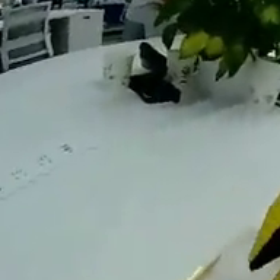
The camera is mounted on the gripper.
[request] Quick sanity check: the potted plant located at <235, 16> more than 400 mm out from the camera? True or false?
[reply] true
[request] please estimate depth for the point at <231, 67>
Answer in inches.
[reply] Somewhere near 22.3 in.
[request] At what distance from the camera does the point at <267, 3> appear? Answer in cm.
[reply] About 49.8 cm from the camera.
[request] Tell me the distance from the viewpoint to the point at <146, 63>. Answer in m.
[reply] 0.783 m or so.
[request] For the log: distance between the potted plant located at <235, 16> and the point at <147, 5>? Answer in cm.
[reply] The distance is about 92.3 cm.
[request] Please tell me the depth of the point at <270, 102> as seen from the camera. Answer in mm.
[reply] It's roughly 599 mm from the lens.
